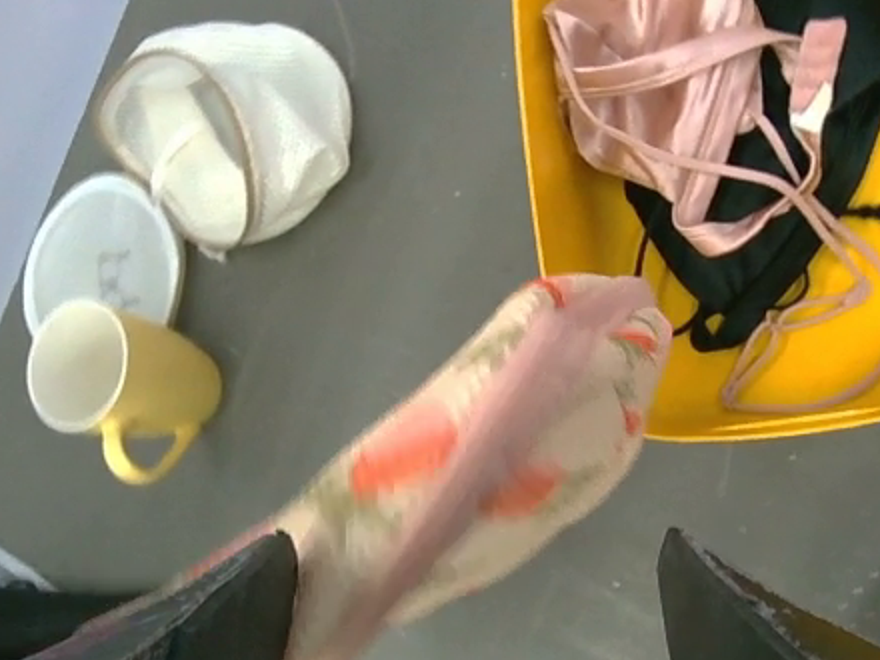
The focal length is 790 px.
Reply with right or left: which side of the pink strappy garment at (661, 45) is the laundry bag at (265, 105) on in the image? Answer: left
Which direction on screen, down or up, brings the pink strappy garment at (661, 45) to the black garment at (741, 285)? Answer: down
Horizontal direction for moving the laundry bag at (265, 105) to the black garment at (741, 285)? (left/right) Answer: right
